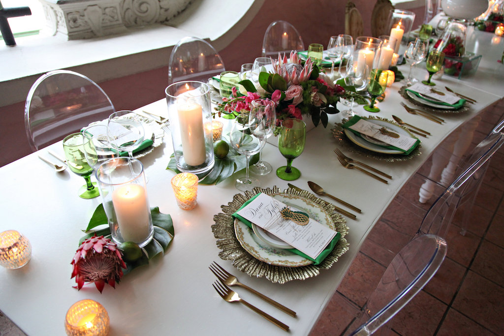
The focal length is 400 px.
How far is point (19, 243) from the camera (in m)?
0.875
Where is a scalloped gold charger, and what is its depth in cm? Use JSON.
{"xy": [261, 266], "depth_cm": 88.9}
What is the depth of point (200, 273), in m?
0.899
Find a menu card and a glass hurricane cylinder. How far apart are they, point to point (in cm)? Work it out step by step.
Menu card: pixel (288, 228), depth ~ 97.3 cm
Glass hurricane cylinder: pixel (191, 125), depth ~ 112.3 cm
Offset across the image ~ 37.1 cm
Depth offset = 112.3 - 97.3 = 15.0 cm
Distance = sqrt(offset across the image**2 + depth offset**2) = sqrt(37.1**2 + 15.0**2) = 40.0 cm
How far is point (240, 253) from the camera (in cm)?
91.5
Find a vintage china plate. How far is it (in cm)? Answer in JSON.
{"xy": [272, 251], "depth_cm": 92.4}
